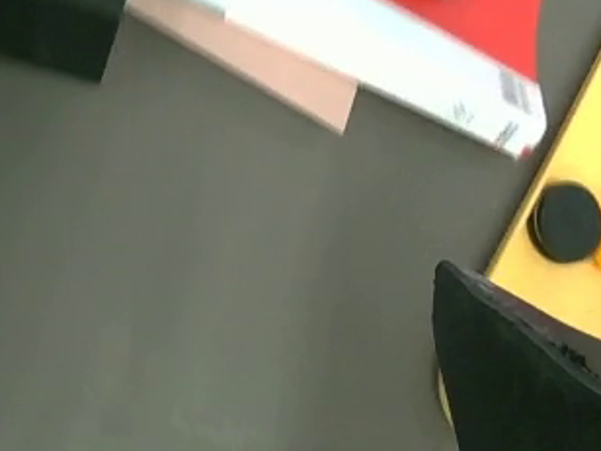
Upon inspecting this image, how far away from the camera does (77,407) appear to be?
1.083ft

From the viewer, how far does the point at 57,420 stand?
1.070ft

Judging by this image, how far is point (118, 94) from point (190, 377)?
137 mm

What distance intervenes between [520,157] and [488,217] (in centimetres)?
4.1

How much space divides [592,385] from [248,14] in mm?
300

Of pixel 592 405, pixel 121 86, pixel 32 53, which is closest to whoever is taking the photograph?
pixel 592 405

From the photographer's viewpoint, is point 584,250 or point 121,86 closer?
point 121,86

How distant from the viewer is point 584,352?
0.10 metres

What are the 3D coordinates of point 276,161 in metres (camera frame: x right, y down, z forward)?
(-0.013, -0.033, 0.384)

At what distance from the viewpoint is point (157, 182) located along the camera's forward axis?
35.6 centimetres

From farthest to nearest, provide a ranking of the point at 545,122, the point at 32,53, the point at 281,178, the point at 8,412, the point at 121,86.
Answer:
the point at 545,122, the point at 281,178, the point at 121,86, the point at 8,412, the point at 32,53

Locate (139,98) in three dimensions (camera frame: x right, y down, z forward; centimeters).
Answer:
(-7.7, -6.1, 35.6)

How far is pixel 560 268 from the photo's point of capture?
0.45 m

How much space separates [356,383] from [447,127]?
0.15 m

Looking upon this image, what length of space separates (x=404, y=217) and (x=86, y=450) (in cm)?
19.9

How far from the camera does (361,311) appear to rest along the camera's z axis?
39.7cm

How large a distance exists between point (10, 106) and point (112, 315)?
105mm

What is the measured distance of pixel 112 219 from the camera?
0.34 metres

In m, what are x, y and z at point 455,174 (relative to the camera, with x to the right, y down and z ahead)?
(0.084, -0.028, 0.431)

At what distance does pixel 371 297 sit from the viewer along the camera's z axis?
40.0cm

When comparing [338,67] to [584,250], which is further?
[584,250]

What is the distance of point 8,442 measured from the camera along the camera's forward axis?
31.6cm
